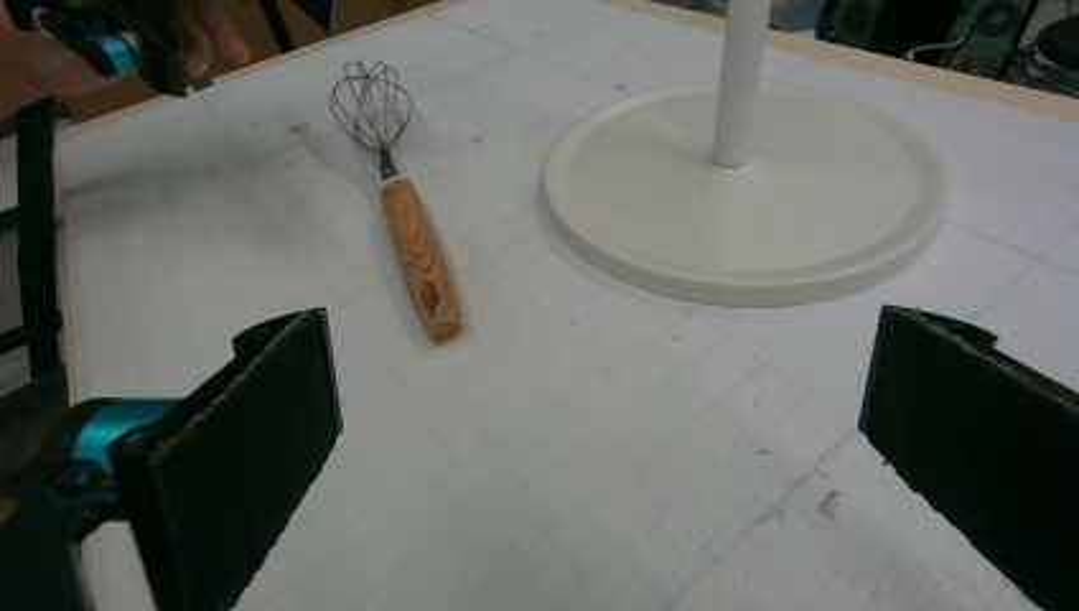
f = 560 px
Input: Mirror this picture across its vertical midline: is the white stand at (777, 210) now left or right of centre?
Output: Left
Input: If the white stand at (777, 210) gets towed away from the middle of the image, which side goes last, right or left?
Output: Left
